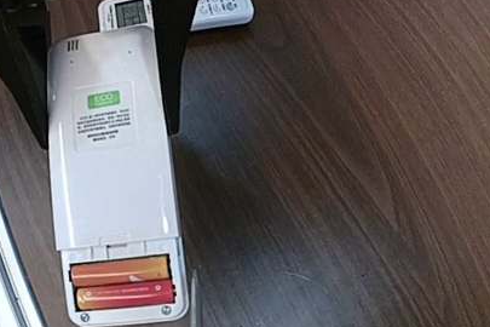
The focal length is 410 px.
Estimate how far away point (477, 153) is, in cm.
30.1
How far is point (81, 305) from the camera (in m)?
0.169
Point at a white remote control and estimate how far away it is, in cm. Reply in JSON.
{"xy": [225, 5], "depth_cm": 31.6}
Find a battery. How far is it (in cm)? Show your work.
Pixel: (139, 294)
Opposite edges: (76, 301), (175, 290)
Span in the image = sqrt((175 - 76)^2 + (301 - 290)^2) = 100 px
Physical span: about 4.3 cm
Distance from the camera = focal length * physical span / span in the image = 410 * 4.3 / 100 = 17.6 cm
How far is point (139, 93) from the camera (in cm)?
17.5
